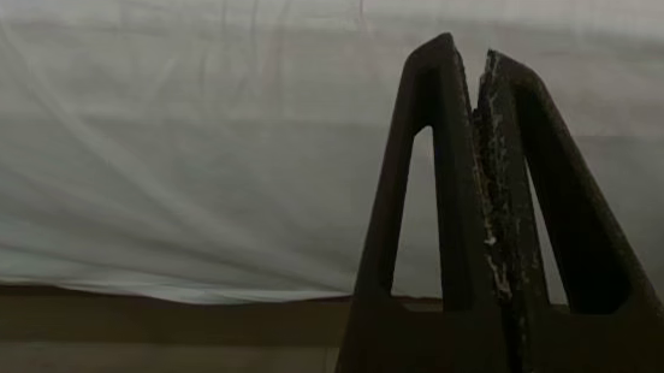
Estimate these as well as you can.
which farther pixel 265,158 vs pixel 593,25 - pixel 265,158
pixel 78,11 z distance from camera - 0.365 m
farther from lens, pixel 327,219 or pixel 146,53 - pixel 327,219
pixel 322,52 depth - 0.353 m
